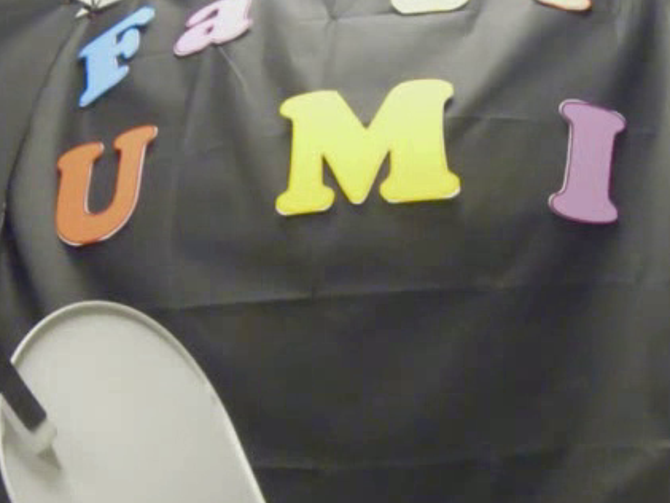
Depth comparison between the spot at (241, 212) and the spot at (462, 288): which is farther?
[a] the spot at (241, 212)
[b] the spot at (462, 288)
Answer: [a]
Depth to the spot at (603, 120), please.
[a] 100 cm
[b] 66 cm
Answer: [a]
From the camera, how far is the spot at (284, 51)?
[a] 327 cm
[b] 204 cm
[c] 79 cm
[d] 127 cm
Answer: [d]
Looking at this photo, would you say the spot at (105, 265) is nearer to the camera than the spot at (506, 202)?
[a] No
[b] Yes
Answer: [a]
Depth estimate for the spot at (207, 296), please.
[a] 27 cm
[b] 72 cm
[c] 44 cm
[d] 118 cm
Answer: [d]
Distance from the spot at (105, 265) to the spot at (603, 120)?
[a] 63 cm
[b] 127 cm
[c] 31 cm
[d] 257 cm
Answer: [b]
